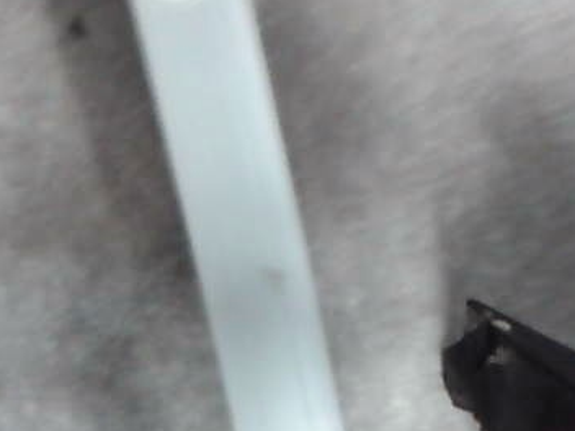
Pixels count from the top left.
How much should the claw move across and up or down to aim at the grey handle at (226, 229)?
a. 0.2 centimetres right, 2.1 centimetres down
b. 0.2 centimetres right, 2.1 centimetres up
b. 0.2 centimetres right, 2.1 centimetres up

